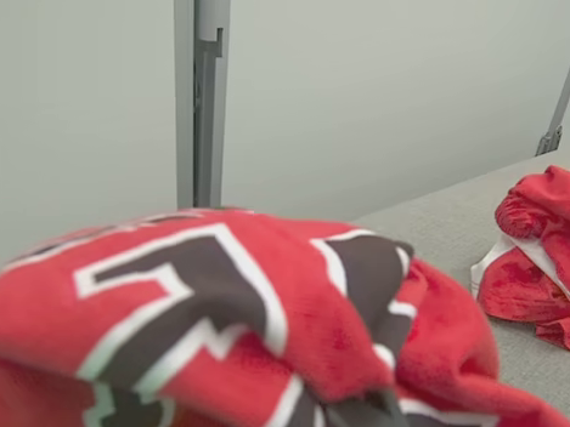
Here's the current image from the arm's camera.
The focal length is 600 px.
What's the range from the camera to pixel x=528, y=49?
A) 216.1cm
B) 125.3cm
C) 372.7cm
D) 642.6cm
B
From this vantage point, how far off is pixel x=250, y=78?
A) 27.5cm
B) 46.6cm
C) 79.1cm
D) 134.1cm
C
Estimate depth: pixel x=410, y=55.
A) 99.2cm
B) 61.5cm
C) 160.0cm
A
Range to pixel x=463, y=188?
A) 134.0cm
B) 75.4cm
B
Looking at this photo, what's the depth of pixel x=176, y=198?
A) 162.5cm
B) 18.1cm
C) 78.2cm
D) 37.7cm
C
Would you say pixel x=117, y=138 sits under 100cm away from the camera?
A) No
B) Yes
B
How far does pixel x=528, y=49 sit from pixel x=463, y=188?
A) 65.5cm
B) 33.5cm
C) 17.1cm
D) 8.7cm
A
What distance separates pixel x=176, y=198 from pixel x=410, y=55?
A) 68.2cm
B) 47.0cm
B
